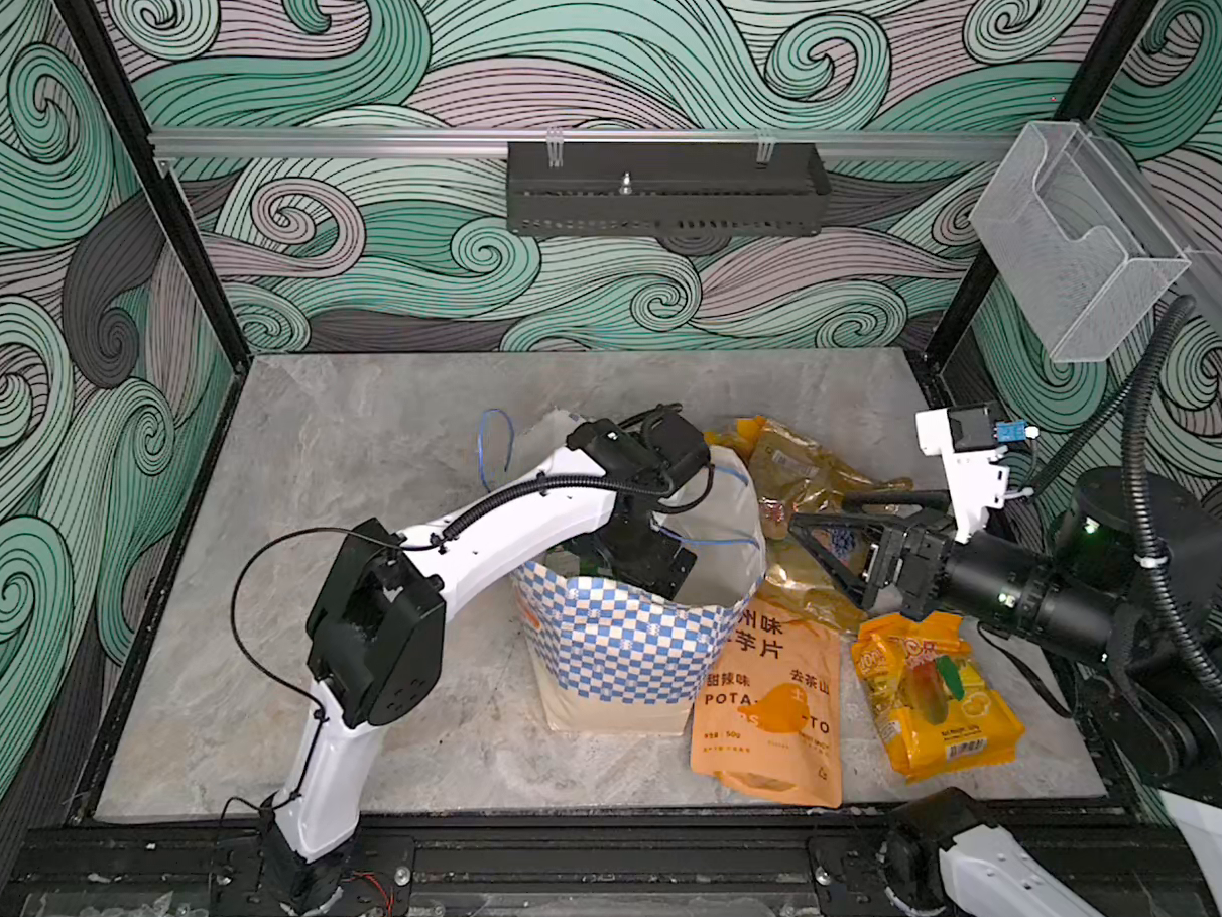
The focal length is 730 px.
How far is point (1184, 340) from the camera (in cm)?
80.4
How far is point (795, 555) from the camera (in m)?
0.920
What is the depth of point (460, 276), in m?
1.185
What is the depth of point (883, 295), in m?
1.222
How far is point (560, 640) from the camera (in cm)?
72.4
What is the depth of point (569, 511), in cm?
57.8
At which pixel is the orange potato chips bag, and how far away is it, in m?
(774, 667), 0.866 m
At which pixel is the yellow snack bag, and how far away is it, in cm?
(921, 676), 84.8 cm
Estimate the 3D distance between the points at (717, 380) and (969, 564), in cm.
75.8
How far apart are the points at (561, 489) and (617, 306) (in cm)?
69.4
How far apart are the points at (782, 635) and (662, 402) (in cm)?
42.2
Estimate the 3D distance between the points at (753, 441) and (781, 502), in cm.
11.3
